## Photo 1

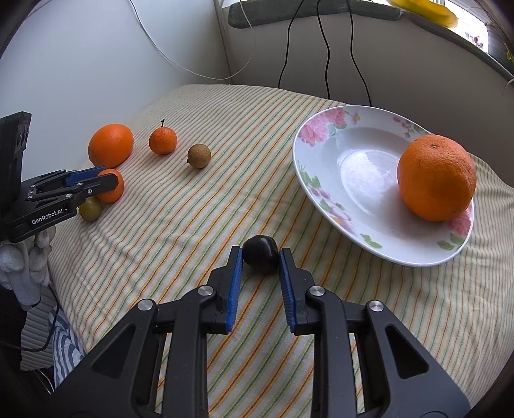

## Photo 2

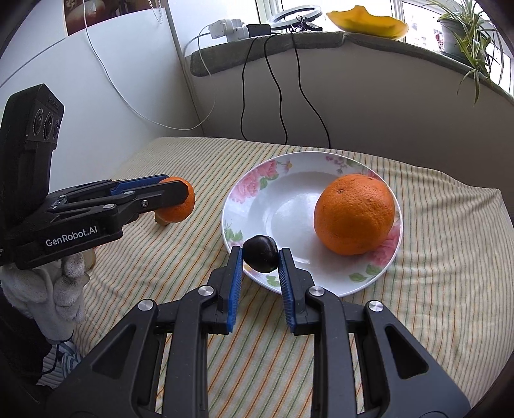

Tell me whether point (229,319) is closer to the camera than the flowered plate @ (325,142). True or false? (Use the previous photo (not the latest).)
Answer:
true
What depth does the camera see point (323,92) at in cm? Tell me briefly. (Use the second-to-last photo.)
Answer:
Somewhere near 38.4 cm.
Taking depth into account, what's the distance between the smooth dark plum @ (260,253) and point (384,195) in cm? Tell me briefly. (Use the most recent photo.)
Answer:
Around 10.2 cm.
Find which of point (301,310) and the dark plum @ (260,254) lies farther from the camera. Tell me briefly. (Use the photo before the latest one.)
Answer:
The dark plum @ (260,254), by depth.
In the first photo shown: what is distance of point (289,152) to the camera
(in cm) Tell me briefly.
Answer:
Estimated at 19.4 cm.
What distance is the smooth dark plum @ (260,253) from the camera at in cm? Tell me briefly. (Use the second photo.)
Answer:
It's about 11.0 cm away.
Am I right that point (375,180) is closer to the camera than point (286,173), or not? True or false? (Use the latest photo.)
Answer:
true
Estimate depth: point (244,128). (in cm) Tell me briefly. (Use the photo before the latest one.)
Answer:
Estimated at 23.2 cm.
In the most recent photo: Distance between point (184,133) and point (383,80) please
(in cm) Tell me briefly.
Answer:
Approximately 56.2 cm.
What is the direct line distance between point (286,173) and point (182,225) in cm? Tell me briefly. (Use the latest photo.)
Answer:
Somewhere around 14.5 cm.
